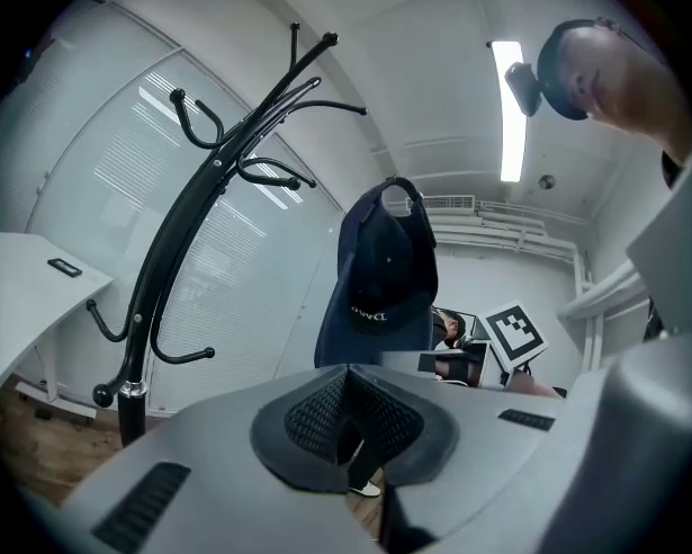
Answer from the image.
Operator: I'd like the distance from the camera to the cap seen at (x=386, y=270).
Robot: 22.0 cm.
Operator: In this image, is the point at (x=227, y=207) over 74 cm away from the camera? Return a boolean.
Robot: True
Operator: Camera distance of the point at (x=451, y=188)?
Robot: 193.2 cm.
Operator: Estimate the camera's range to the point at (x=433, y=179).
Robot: 194.4 cm.
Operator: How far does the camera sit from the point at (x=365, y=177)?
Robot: 194.8 cm.
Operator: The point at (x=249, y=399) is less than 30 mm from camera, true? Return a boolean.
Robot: False
